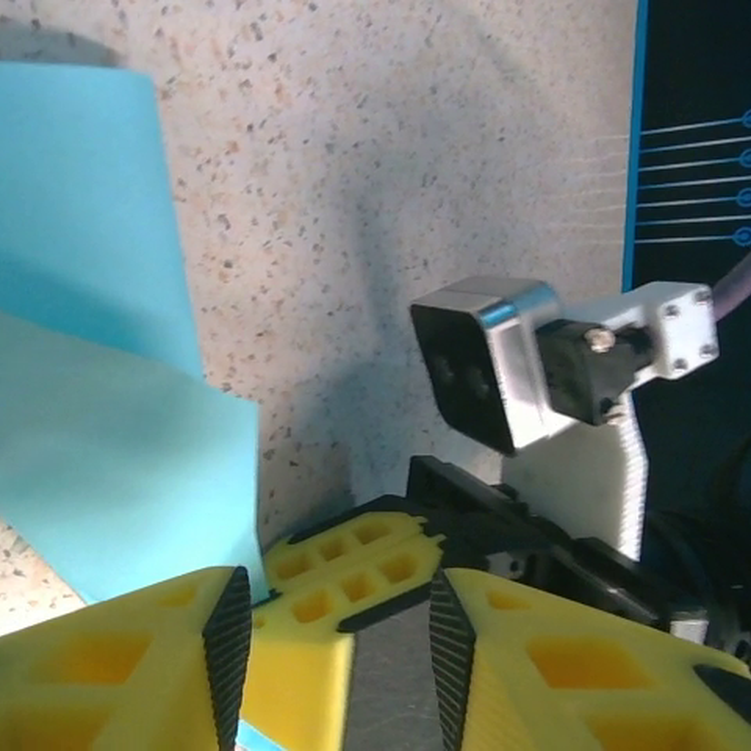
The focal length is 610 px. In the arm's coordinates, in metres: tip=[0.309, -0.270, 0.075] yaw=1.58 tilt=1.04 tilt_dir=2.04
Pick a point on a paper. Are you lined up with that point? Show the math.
Paper: at (10, 298)
Going straight down, the gripper lands at: (100, 525)
Gap right in the image ≈ -0.016 m
Gap up in the image ≈ 0.046 m
Image right, in the arm's axes = (cos(yaw), sin(yaw)) = (cos(1.58), sin(1.58)) = (-0.009, 1.000)
Image up, in the arm's axes = (-sin(yaw), cos(yaw)) = (-1.000, -0.009)
Move = gap right × image right + gap up × image up = -0.016 × (-0.009, 1.000) + 0.046 × (-1.000, -0.009) = (-0.046, -0.016) m
New position = tip + move = (0.309, -0.270) + (-0.046, -0.016) = (0.263, -0.286) m
Distance to move = √((-0.046)² + (-0.016)²) = 0.049 m
Lined up (within 0.02 m)? 0.049 ≥ 0.02, so no
